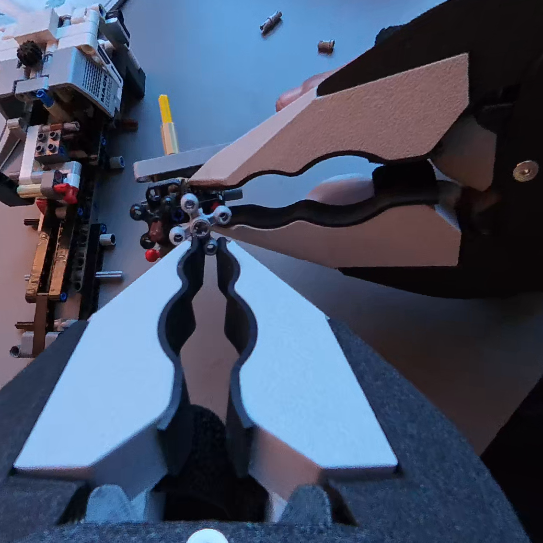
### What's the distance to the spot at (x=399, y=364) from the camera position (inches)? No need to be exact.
Estimated at 8 in.

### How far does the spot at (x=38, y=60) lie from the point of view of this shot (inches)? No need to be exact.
8 in or so.

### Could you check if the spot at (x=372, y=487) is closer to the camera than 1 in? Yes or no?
no

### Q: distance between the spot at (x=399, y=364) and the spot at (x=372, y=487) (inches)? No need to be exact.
About 6 in, straight-line.

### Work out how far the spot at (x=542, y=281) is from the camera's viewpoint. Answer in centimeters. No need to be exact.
14 cm or so.

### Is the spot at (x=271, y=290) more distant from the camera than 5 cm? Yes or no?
yes

